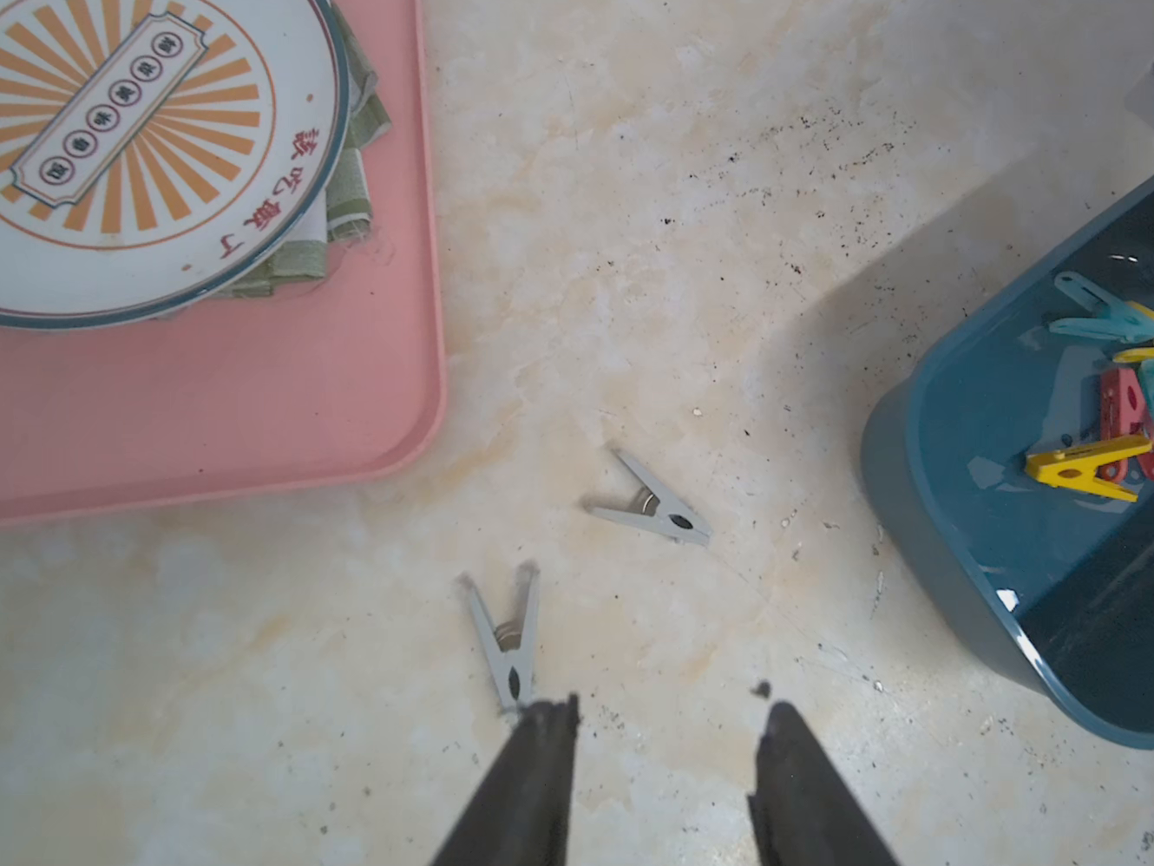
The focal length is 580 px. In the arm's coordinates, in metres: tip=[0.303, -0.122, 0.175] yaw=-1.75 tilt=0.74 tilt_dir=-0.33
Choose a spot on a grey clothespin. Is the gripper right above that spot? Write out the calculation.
Grey clothespin: at (662, 515)
Going straight down, the gripper lands at: (594, 613)
Error right in the picture: about 0.029 m
Error up in the picture: about 0.039 m
Picture right, in the arm's axes = (cos(yaw), sin(yaw)) = (cos(-1.75), sin(-1.75)) = (-0.178, -0.984)
Picture up, in the arm's axes = (-sin(yaw), cos(yaw)) = (0.984, -0.178)
Move = error right * picture right + error up * picture up = 0.029 * (-0.178, -0.984) + 0.039 * (0.984, -0.178) = (0.033, -0.035) m
Target = tip + move = (0.303, -0.122) + (0.033, -0.035) = (0.336, -0.157) m
Distance to move = sqrt(0.033^2 + (-0.035)^2) = 0.048 m
Lined up (within 0.02 m)? 0.048 >= 0.02, so no
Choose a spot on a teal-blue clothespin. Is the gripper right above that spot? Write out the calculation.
Teal-blue clothespin: at (1119, 323)
Going straight down, the gripper lands at: (594, 613)
Error right in the picture: about 0.269 m
Error up in the picture: about 0.130 m
Picture right, in the arm's axes = (cos(yaw), sin(yaw)) = (cos(-1.75), sin(-1.75)) = (-0.178, -0.984)
Picture up, in the arm's axes = (-sin(yaw), cos(yaw)) = (0.984, -0.178)
Move = error right * picture right + error up * picture up = 0.269 * (-0.178, -0.984) + 0.130 * (0.984, -0.178) = (0.080, -0.288) m
Target = tip + move = (0.303, -0.122) + (0.080, -0.288) = (0.383, -0.410) m
Distance to move = sqrt(0.080^2 + (-0.288)^2) = 0.299 m
Lined up (within 0.02 m)? 0.299 >= 0.02, so no
